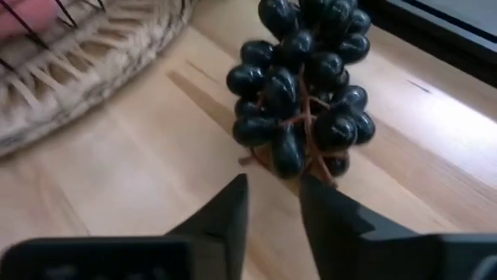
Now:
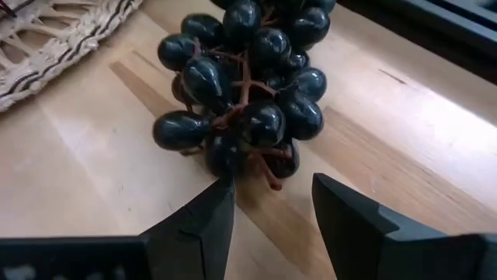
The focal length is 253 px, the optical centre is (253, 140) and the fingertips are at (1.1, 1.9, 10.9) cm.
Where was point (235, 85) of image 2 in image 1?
[301, 99]
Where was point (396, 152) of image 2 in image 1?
[427, 151]
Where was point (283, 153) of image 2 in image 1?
[343, 156]
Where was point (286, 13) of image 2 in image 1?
[332, 37]
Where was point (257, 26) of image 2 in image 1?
[311, 50]
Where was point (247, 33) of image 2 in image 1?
[305, 57]
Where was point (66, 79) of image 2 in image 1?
[129, 87]
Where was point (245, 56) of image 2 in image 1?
[300, 75]
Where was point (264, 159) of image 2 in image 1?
[324, 161]
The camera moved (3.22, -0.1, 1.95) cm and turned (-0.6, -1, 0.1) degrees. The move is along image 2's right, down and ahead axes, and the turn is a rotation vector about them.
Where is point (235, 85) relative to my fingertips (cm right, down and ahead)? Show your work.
Same point in image 1: (301, 99)
Lens distortion: small
Corrected for the turn = (301, 99) rotated by (0.6, 1, -0.1) degrees = (306, 96)
Disparity in x = 306 - 235 = 71 px
Pixels from centre = 306 - 253 = 53 px
Depth = (focal length · move right - pixels from centre · move ahead) / disparity = (253 · 3.22 - 53 · 1.95) / 71 = (814.66 - 103.35) / 71 = 711.31 / 71 = 10.0 cm
Right of the camera = (x - centre x) · depth / focal length = (235 - 253) · 10.0 / 253 = -0.7 cm
Down from the camera = (y - centre y) · depth / focal length = (85 - 140) · 10.0 / 253 = -2.2 cm
From the fingertips = (right, down, depth) - fingertips = (-0.7, -2.2, 10.0) - (1.1, 1.9, 10.9) = (-1.8, -4.1, -0.9) cm
Would the fingertips close on that exact spot? no
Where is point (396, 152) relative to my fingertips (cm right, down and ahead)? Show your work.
Same point in image 1: (427, 151)
Lens distortion: small
Corrected for the turn = (427, 151) rotated by (0.6, 1, -0.1) degrees = (434, 148)
Disparity in x = 434 - 396 = 38 px
Pixels from centre = 434 - 253 = 181 px
Depth = (focal length · move right - pixels from centre · move ahead) / disparity = (253 · 3.22 - 181 · 1.95) / 38 = (814.66 - 352.95) / 38 = 461.71 / 38 = 12.2 cm
Right of the camera = (x - centre x) · depth / focal length = (396 - 253) · 12.2 / 253 = 6.9 cm
Down from the camera = (y - centre y) · depth / focal length = (152 - 140) · 12.2 / 253 = 0.6 cm
From the fingertips = (right, down, depth) - fingertips = (6.9, 0.6, 12.2) - (1.1, 1.9, 10.9) = (5.8, -1.3, 1.3) cm
Would the fingertips close on that exact spot? no
